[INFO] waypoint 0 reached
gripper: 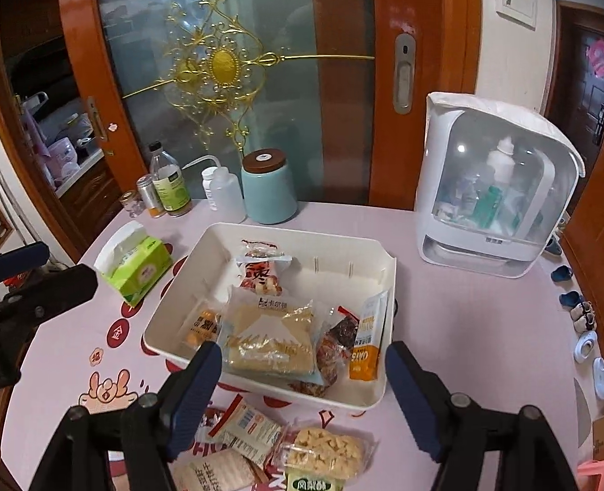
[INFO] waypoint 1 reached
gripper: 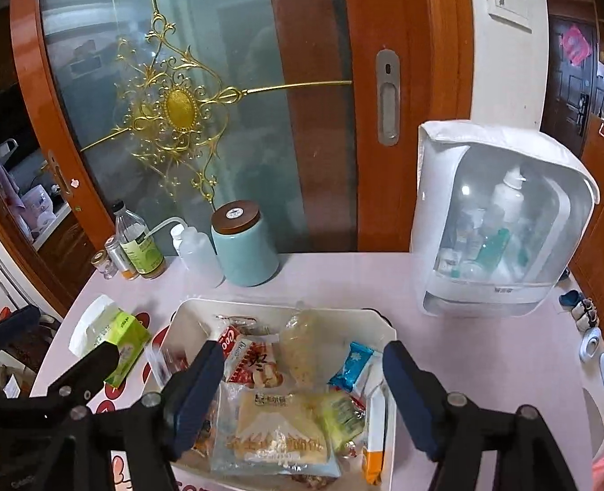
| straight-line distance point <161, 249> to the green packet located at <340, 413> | 56 centimeters. |
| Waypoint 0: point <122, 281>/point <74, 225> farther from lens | Point <74, 225>. |
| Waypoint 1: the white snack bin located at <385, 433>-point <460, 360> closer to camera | The white snack bin located at <385, 433>. |
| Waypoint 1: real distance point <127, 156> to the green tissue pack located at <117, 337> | 38 centimeters. |
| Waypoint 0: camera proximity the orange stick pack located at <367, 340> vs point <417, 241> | The orange stick pack located at <367, 340>. |
